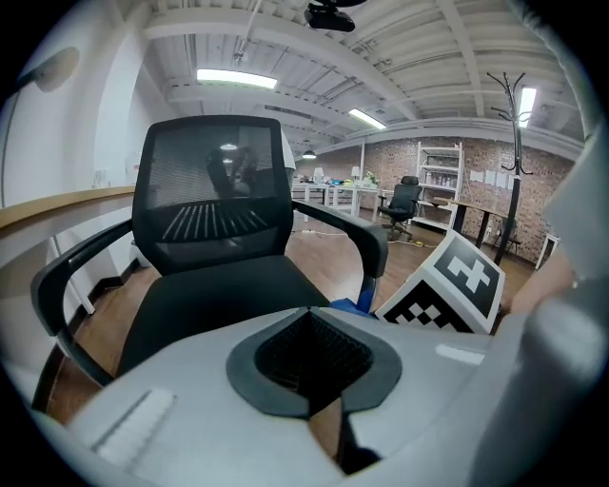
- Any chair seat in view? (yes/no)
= yes
